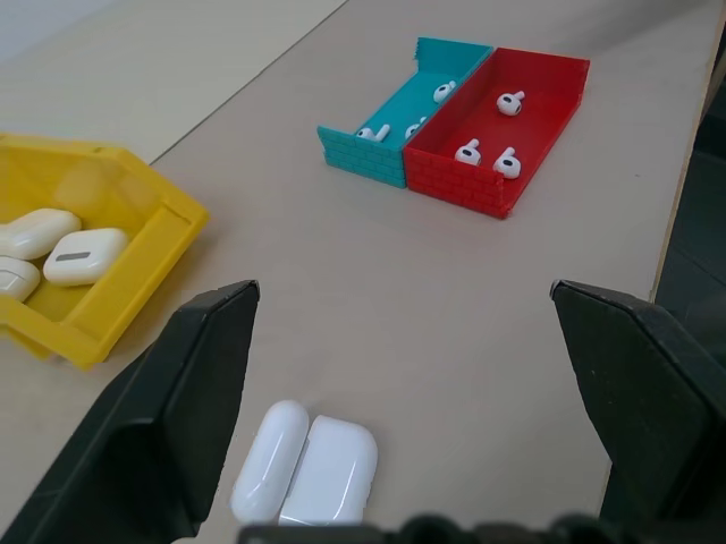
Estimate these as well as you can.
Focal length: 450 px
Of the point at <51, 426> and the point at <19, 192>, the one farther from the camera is the point at <19, 192>.
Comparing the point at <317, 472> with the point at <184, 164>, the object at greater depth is the point at <184, 164>.
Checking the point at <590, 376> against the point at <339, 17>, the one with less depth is the point at <590, 376>.
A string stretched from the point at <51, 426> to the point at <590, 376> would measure 26.7 centimeters.
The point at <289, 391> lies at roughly 22.6 centimeters from the camera.
